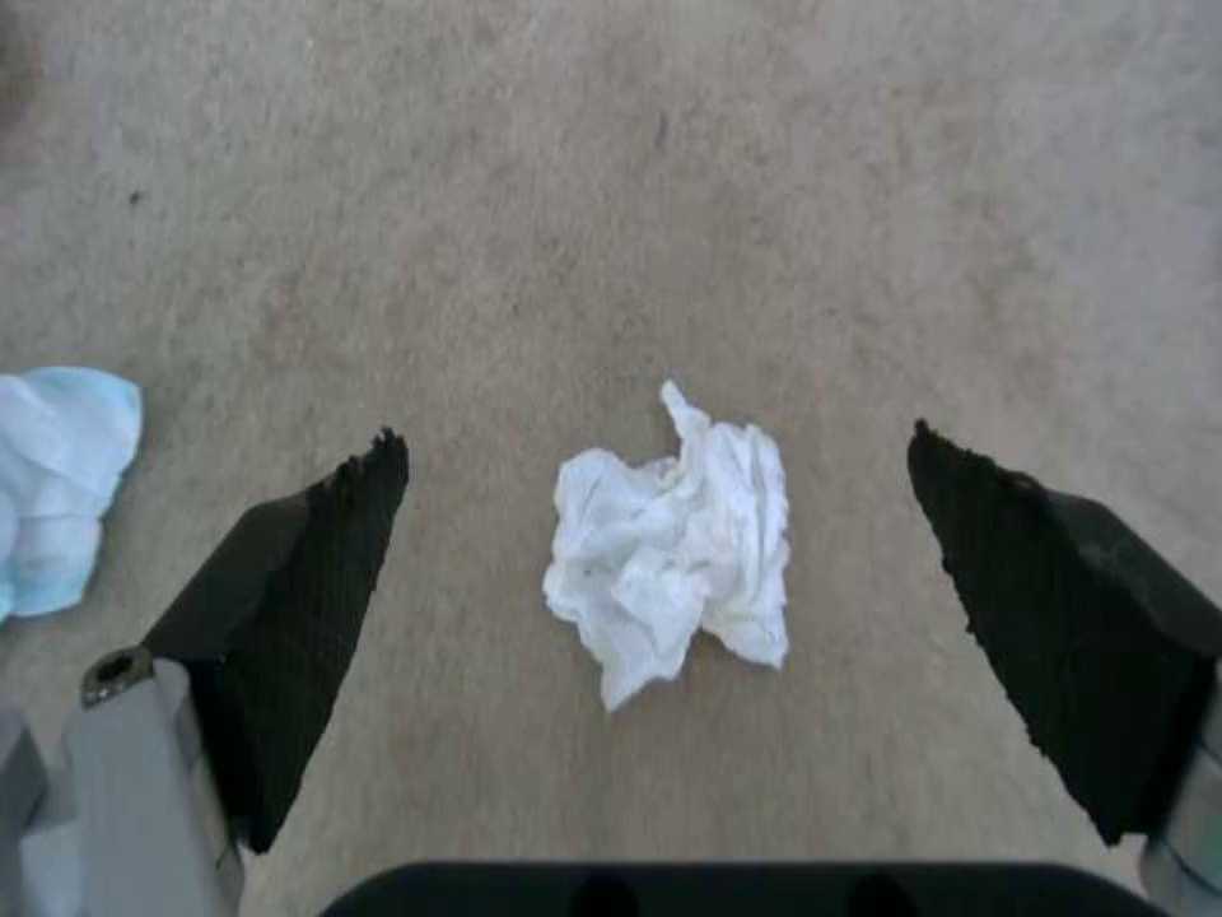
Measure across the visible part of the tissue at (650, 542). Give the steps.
Actual size ~ 11.1 cm
Opposite edges: (546, 570), (788, 507)
Size in pixels = sqrt((788 - 546)**2 + (570 - 507)**2) = 250 px
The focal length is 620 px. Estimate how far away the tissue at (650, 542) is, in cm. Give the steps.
Distance from the camera = focal length * actual size / size in pixels = 620 * 11.1 / 250 = 27.5 cm
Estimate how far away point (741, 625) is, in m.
0.269
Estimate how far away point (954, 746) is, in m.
0.260
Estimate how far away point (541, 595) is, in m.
0.288
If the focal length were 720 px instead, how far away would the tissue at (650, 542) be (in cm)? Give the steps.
Distance from the camera = focal length * actual size / size in pixels = 720 * 11.1 / 250 = 32.0 cm
